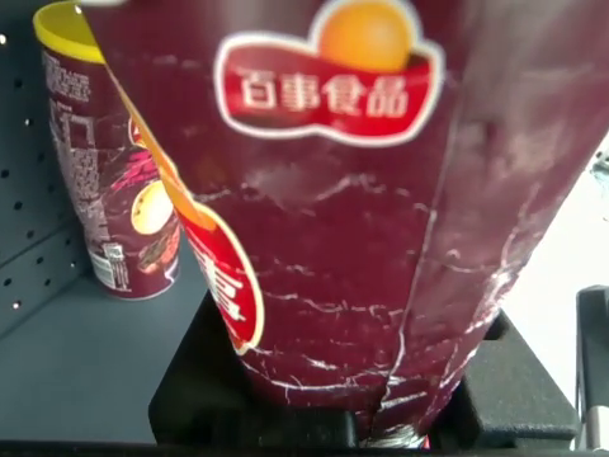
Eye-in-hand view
which is nearer, the spot at pixel (42, 326) or the spot at pixel (231, 401)
Answer:
The spot at pixel (231, 401) is nearer the lens.
Who's farther from the camera here, the spot at pixel (52, 349) or the spot at pixel (84, 268)?
Answer:
The spot at pixel (84, 268), I'd say.
Under 0.2 m from the camera, the spot at pixel (127, 328)? True or false?
Answer:
False
What distance separates the spot at pixel (300, 400) from the camera?
Answer:
Roughly 0.068 m from the viewpoint.
What's the depth of the spot at pixel (50, 282) in this frame?
Answer:
Roughly 0.320 m from the viewpoint.
I want to know how far the spot at pixel (127, 328) is from the spot at pixel (42, 326).
Answer:
0.060 m or so.
How far do you reckon the spot at pixel (50, 282) is from the spot at pixel (52, 349)?
Answer:
Roughly 0.054 m.
